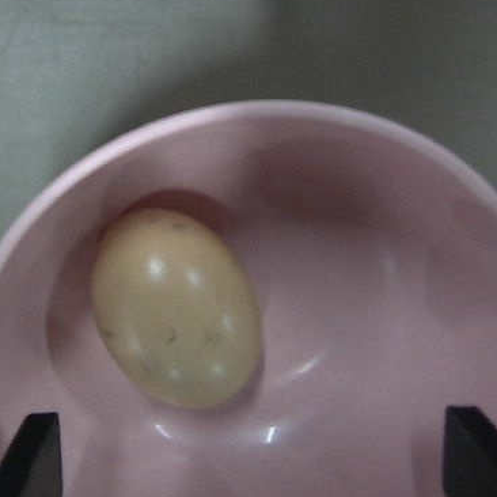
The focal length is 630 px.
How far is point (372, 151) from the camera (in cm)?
14.0
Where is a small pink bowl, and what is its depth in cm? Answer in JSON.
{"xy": [394, 272], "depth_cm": 17.8}
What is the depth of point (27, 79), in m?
0.17
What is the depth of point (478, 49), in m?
0.18
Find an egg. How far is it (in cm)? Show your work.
Pixel: (174, 304)
Opposite edges: (128, 215), (222, 402)
Size in the image = √((222 - 128)² + (402 - 215)²) = 209 px
Real size ≈ 5.6 cm
Depth = focal length × real size / size in the image = 630 × 5.6 / 209 = 16.9 cm
